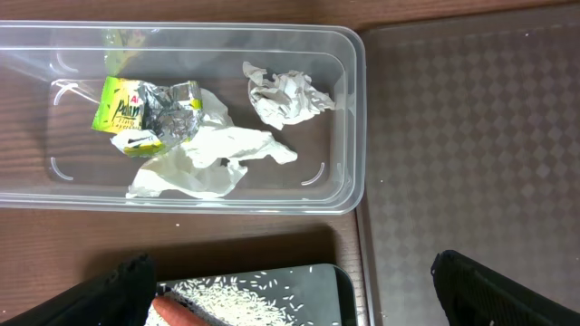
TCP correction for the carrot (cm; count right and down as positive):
[-11.2, 18.0]
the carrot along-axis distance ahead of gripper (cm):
11.8
